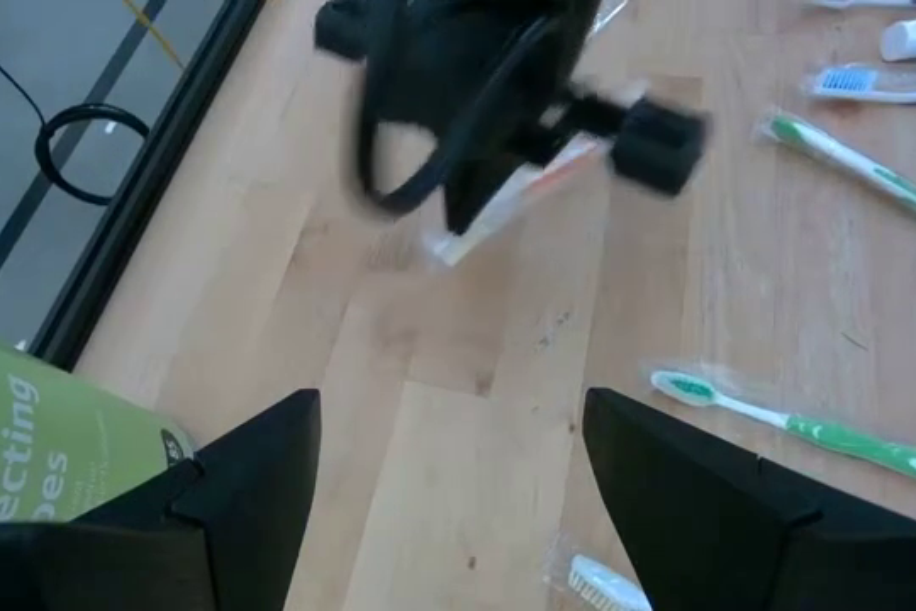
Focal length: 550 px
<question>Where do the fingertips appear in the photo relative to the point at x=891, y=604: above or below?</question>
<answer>above</answer>
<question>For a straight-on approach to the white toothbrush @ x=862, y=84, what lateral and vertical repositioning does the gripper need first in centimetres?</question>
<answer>27.5 centimeters right, 7.3 centimeters up</answer>
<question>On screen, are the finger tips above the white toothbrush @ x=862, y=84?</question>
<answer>no</answer>
